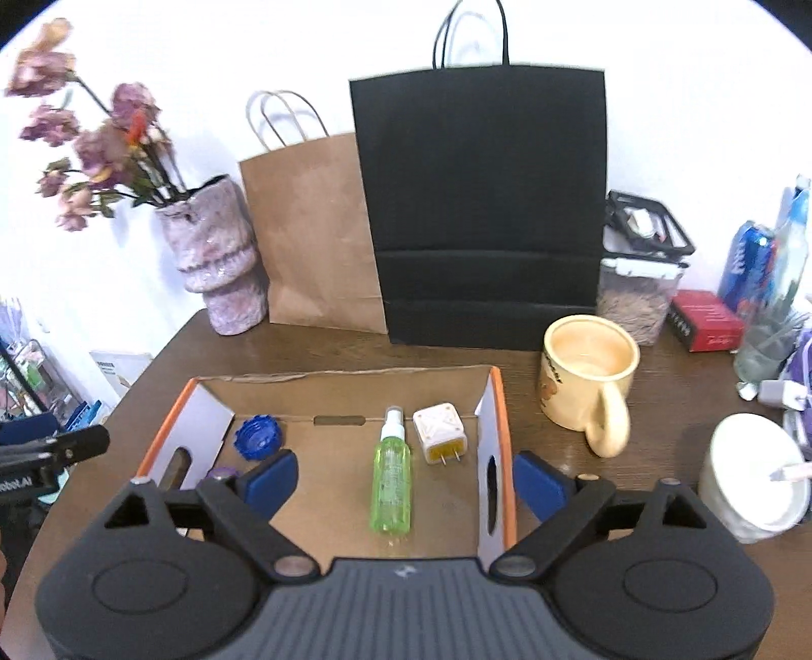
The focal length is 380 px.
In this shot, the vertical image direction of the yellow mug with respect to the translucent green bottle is up.
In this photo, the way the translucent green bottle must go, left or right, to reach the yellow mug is right.
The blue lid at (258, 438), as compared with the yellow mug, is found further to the left in the image.
